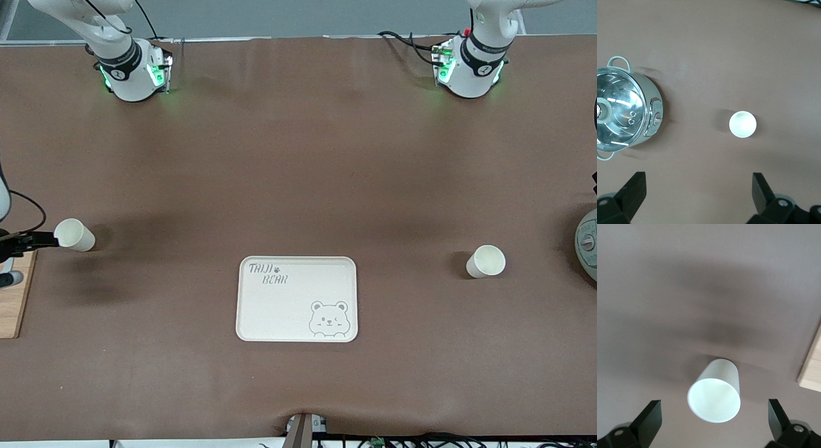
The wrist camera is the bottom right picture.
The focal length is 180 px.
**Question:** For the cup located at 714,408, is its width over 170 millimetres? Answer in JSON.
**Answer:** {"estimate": false}

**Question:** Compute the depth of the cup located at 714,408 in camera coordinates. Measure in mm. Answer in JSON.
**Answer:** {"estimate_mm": 280}

